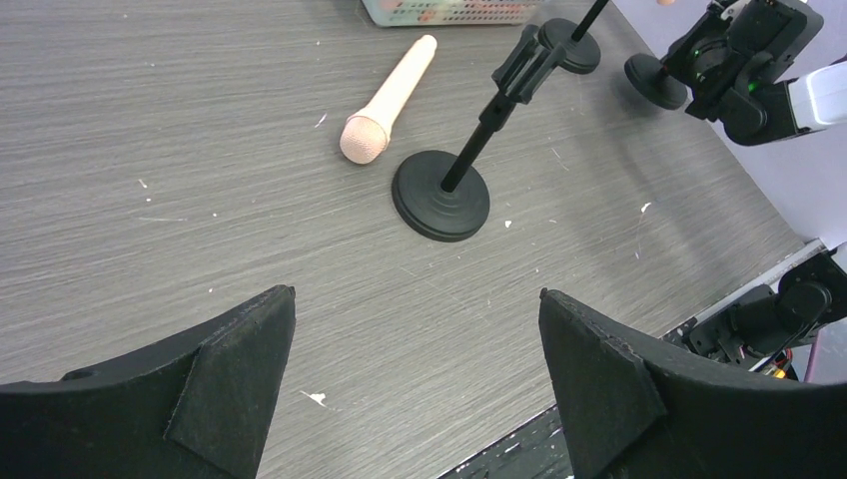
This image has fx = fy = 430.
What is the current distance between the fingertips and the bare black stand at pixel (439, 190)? 0.32 meters.
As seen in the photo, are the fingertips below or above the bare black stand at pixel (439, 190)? Below.
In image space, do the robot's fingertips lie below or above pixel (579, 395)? Above.
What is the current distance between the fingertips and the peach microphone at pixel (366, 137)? 0.32 meters.
